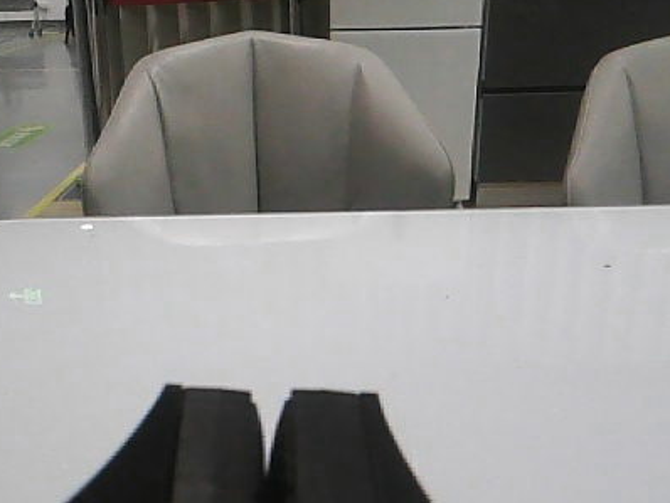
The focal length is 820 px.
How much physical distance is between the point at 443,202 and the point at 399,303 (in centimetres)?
42.3

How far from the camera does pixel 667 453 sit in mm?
470

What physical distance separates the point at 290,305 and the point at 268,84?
0.566 meters

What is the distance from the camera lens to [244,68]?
3.808 ft

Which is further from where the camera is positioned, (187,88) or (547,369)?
(187,88)

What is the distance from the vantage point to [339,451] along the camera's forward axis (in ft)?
0.319

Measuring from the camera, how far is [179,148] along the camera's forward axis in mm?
1109

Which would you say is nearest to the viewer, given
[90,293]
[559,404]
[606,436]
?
[606,436]

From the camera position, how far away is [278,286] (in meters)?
0.704

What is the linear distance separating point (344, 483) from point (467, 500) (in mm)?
356

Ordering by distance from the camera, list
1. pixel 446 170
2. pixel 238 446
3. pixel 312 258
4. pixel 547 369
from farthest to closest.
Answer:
pixel 446 170, pixel 312 258, pixel 547 369, pixel 238 446

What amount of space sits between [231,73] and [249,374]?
0.688m

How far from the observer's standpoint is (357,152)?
113.0 centimetres

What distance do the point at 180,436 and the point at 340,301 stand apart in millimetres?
578

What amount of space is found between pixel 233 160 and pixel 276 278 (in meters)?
0.453

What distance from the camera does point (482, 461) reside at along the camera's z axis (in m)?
0.459

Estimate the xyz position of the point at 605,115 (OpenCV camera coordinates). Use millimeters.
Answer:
(331, -167, 1053)

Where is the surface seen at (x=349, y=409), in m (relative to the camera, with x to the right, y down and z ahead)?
(0.002, 0.021, 0.108)

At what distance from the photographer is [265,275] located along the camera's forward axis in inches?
28.92

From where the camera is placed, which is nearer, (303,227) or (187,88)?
(303,227)

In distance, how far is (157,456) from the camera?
9.4cm

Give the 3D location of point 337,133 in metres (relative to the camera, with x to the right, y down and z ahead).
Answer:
(0.003, -0.162, 1.140)

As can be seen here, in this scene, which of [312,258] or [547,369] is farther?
[312,258]
